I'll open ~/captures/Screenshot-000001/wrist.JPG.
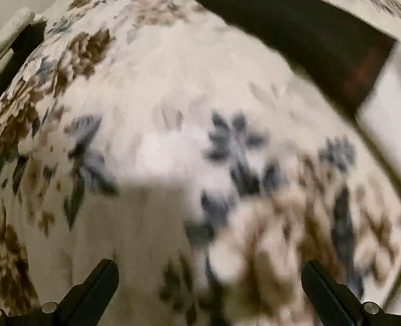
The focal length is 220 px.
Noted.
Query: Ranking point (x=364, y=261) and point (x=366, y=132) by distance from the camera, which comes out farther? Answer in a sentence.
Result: Measured from the camera, the farther of point (x=364, y=261) and point (x=366, y=132) is point (x=366, y=132).
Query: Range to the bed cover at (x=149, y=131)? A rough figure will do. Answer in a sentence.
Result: The bed cover at (x=149, y=131) appears at a camera distance of 0.17 m.
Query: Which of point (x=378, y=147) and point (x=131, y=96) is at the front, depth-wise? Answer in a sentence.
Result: Weighing point (x=378, y=147) against point (x=131, y=96) for camera distance, the nearer is point (x=378, y=147).
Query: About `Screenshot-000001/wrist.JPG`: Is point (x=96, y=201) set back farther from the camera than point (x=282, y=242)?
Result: yep
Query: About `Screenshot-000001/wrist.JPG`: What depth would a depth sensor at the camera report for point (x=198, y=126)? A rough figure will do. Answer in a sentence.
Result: In camera coordinates, point (x=198, y=126) has a depth of 0.16 m.
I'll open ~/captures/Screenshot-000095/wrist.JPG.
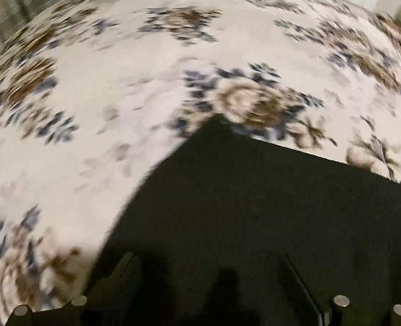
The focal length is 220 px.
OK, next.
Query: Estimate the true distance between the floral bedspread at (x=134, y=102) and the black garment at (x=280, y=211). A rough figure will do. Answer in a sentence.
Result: The floral bedspread at (x=134, y=102) and the black garment at (x=280, y=211) sit about 0.22 m from each other.
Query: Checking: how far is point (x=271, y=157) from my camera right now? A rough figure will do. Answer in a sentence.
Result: The distance between the lens and point (x=271, y=157) is 0.21 m.
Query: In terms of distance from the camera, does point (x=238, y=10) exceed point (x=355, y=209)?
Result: yep
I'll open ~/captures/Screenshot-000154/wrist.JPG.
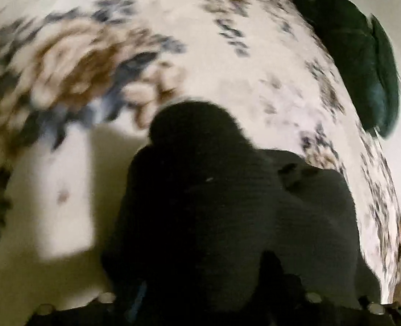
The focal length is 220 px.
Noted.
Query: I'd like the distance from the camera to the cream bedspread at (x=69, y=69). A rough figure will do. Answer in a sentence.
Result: The picture puts the cream bedspread at (x=69, y=69) at a depth of 0.13 m.
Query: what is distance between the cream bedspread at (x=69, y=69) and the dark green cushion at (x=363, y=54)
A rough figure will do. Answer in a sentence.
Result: As the crow flies, the cream bedspread at (x=69, y=69) to the dark green cushion at (x=363, y=54) is 1.01 m.
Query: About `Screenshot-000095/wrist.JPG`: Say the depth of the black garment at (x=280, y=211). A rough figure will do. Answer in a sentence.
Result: In camera coordinates, the black garment at (x=280, y=211) has a depth of 0.17 m.
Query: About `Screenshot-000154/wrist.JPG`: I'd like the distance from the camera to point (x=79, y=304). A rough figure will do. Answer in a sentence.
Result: Point (x=79, y=304) appears at a camera distance of 0.09 m.
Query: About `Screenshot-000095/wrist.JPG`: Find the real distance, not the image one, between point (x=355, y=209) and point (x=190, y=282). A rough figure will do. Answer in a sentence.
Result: The straight-line distance between point (x=355, y=209) and point (x=190, y=282) is 0.16 m.
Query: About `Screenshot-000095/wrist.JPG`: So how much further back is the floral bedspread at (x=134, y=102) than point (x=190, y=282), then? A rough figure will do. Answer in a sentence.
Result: The distance from the camera to the floral bedspread at (x=134, y=102) minus the distance to point (x=190, y=282) comes out to 0.13 m.
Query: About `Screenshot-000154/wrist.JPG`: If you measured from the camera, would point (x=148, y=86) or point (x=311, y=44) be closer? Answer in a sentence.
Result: Between point (x=311, y=44) and point (x=148, y=86), the nearer to the camera turns out to be point (x=148, y=86).
